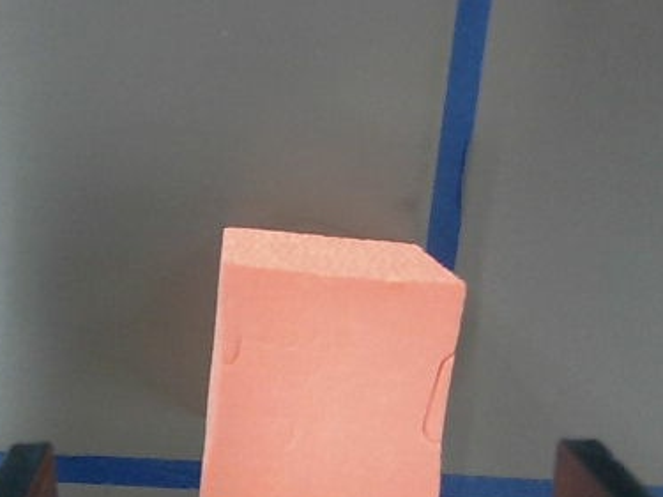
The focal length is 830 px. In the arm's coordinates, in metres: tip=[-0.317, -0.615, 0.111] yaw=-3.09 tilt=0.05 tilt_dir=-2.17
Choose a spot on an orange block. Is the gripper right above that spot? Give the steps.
Orange block: pixel (333, 377)
Going straight down, the gripper lands at: (288, 393)
Error right in the image ≈ 0.011 m
Error up in the image ≈ 0.004 m
Image right, in the arm's axes = (cos(yaw), sin(yaw)) = (cos(-3.09), sin(-3.09)) = (-0.999, -0.052)
Image up, in the arm's axes = (-sin(yaw), cos(yaw)) = (0.052, -0.999)
Move = error right × image right + error up × image up = 0.011 × (-0.999, -0.052) + 0.004 × (0.052, -0.999) = (-0.011, -0.005) m
New position = tip + move = (-0.317, -0.615) + (-0.011, -0.005) = (-0.328, -0.620) m
Distance to move = √((-0.011)² + (-0.005)²) = 0.012 m
Lined up (within 0.02 m)? 0.012 < 0.02, so yes
